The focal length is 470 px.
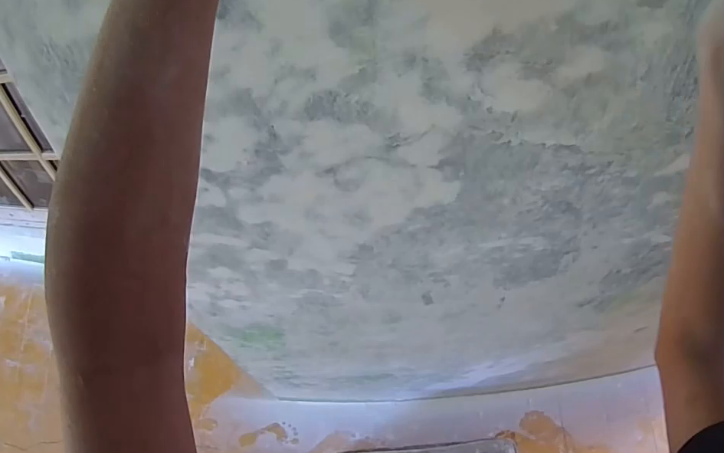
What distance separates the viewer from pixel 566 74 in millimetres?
361

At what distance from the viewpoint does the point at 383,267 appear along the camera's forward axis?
2.221 ft

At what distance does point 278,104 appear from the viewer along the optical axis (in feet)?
1.31

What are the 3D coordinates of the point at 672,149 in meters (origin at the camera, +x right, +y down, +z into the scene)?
(0.350, -0.080, 0.446)

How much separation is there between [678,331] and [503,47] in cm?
28.3

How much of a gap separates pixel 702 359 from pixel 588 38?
0.930 ft

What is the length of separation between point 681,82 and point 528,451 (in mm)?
1662

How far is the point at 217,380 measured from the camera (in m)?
1.75

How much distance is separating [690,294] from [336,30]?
35.8cm

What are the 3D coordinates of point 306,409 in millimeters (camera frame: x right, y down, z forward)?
(-235, 705, 1715)

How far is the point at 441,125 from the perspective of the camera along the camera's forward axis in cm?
42.4

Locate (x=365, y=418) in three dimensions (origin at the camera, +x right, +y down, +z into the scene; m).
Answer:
(-0.009, 0.745, 1.726)

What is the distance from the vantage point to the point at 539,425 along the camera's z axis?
66.20 inches

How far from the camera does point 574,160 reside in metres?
0.47

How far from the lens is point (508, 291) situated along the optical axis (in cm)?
78.4

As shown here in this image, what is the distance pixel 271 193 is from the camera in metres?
0.51
